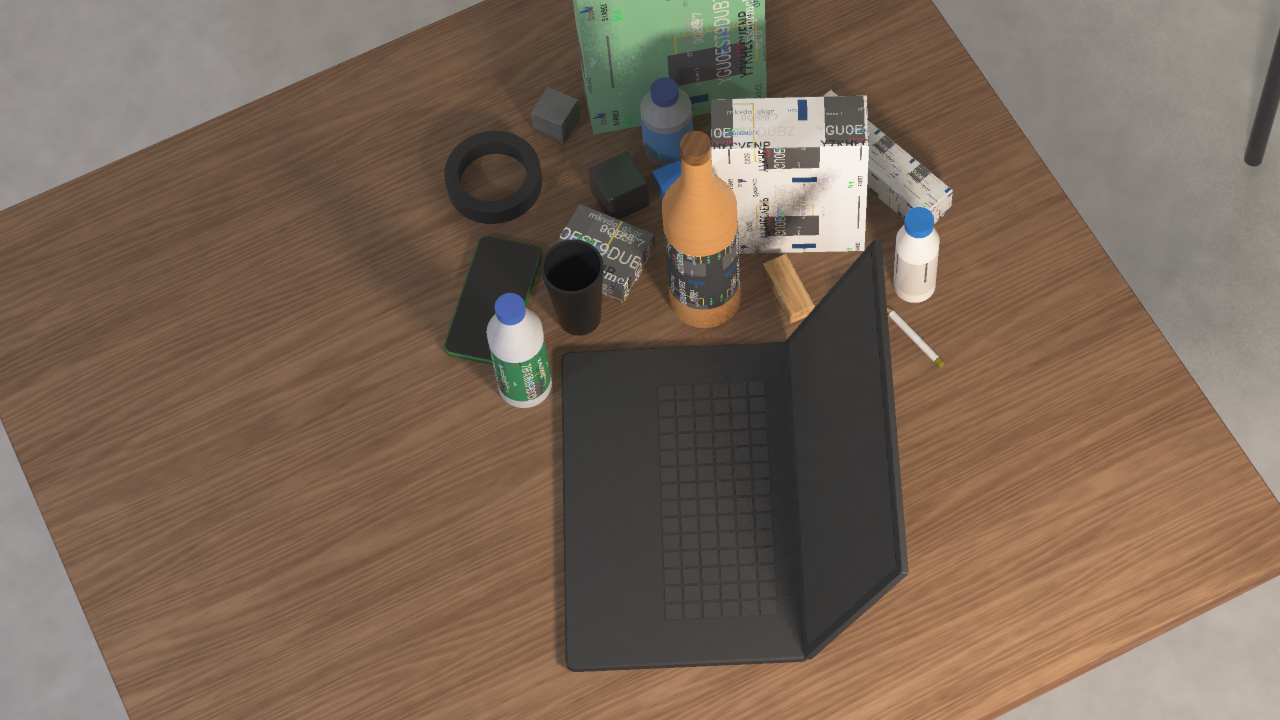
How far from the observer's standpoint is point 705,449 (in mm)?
2718

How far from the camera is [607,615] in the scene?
263.8cm

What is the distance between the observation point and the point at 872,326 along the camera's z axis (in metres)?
2.57

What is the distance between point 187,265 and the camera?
287.2cm

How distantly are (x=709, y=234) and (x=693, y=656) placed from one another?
1.379 ft

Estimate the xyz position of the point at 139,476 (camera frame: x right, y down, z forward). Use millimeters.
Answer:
(-523, 122, 2753)

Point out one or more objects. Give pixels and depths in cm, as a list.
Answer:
- bottle (518, 353): 266.3 cm
- box (614, 248): 281.9 cm

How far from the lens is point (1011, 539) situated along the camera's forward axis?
266.7 centimetres

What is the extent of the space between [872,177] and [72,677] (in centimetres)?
147.2

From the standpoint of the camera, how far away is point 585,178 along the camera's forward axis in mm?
2898

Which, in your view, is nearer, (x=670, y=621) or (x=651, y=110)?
(x=670, y=621)

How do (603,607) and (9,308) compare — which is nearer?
(603,607)

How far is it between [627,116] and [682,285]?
0.26 metres

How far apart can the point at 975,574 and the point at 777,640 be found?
21.3cm

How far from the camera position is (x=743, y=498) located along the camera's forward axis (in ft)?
8.82

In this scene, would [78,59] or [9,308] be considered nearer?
[9,308]

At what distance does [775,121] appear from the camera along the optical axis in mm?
2672

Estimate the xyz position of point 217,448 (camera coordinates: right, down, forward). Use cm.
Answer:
(-44.3, 9.3, 276.4)
